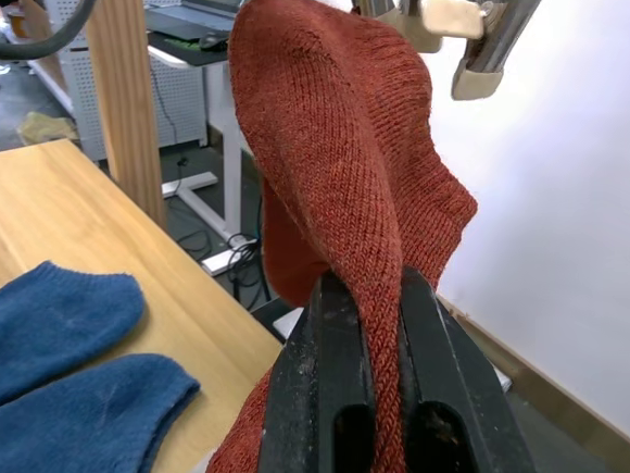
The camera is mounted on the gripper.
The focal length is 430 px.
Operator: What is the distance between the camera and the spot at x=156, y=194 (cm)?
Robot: Looks like 52.1 cm.
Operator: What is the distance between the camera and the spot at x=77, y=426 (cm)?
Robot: Looks like 26.1 cm.
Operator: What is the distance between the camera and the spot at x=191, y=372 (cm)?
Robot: Looks like 30.8 cm.
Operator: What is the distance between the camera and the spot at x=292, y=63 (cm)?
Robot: Looks like 10.6 cm.
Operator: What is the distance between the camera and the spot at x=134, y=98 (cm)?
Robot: Looks like 45.5 cm.
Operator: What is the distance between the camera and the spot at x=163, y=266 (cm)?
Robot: Looks like 39.0 cm.
